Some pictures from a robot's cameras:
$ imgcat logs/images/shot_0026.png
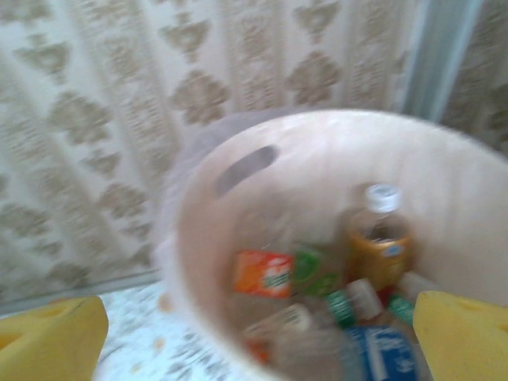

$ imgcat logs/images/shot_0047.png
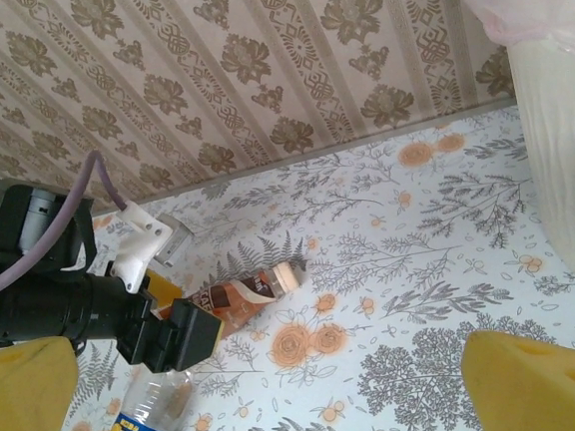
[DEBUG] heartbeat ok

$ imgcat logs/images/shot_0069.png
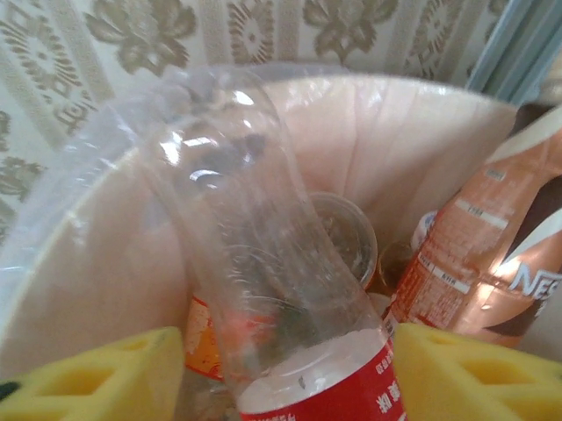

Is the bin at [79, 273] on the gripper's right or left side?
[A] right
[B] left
[B]
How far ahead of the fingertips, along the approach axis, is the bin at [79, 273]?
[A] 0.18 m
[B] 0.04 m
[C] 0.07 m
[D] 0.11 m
[B]
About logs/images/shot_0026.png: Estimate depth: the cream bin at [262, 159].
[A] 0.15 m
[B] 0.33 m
[B]
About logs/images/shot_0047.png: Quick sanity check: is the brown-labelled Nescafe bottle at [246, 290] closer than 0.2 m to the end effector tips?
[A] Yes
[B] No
[B]
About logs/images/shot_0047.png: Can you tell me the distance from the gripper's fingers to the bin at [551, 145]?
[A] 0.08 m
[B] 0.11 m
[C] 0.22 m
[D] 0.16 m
[C]
